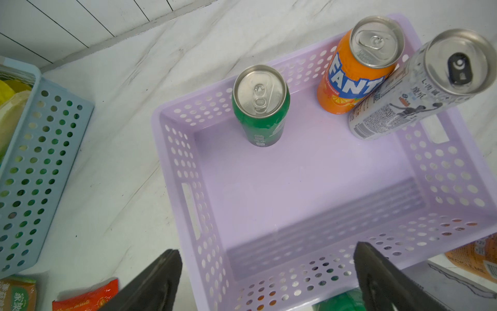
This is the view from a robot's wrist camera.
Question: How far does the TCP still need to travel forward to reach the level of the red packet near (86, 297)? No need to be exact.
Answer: It's 0.08 meters.

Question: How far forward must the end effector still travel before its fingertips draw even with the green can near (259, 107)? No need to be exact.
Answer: That'd be 0.11 meters.

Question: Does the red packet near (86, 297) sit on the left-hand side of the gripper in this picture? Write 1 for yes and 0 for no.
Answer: 1

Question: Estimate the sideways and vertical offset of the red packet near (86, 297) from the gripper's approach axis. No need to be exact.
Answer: The gripper should go 0.25 meters left and 0.20 meters down.

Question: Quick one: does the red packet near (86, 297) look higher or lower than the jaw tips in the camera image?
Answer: In the camera image, the red packet near (86, 297) appears lower than the jaw tips.

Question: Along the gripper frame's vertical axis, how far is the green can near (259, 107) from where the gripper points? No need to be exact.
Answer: The up/down offset of the green can near (259, 107) from the tool axis, in the end effector's frame, is 0.05 meters up.

